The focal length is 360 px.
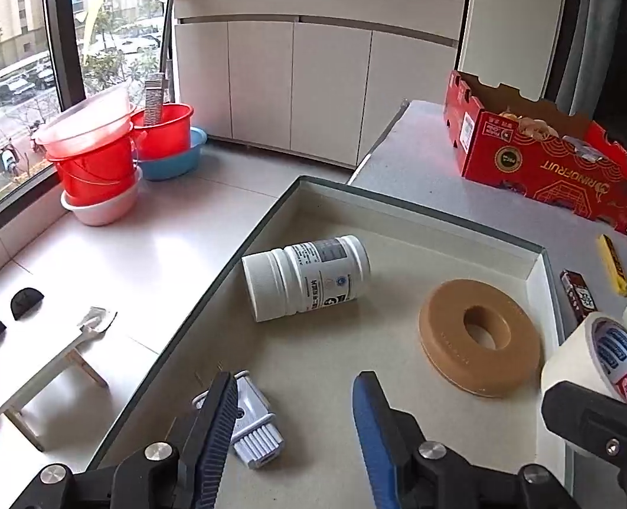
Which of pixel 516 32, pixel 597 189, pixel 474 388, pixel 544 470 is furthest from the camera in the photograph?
pixel 516 32

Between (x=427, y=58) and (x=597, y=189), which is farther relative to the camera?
(x=427, y=58)

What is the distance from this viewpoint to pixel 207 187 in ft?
4.394

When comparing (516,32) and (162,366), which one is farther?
(516,32)

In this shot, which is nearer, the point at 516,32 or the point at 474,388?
the point at 474,388

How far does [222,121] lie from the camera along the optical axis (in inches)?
58.70

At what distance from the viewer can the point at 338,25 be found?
105.8cm

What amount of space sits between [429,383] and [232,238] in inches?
39.19

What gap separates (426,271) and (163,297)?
0.828m

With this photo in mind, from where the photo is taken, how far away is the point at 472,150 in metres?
0.370

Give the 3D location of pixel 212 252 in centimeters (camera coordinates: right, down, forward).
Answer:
(-30.5, -0.8, 106.6)

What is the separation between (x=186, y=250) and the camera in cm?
106.7

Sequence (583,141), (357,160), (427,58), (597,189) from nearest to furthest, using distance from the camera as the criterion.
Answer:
(597,189), (583,141), (427,58), (357,160)

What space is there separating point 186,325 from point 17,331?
690 millimetres

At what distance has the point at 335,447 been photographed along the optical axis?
155 mm

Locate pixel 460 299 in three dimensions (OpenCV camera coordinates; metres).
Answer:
(0.092, 0.026, 0.212)

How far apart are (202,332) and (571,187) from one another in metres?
0.430

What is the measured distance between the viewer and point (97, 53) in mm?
1117

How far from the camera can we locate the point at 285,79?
4.125 ft

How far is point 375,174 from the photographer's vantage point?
373 millimetres

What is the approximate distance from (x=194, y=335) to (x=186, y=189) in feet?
4.147

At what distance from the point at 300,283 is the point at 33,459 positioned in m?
0.806

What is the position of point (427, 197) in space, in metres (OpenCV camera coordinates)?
(0.113, -0.059, 0.348)
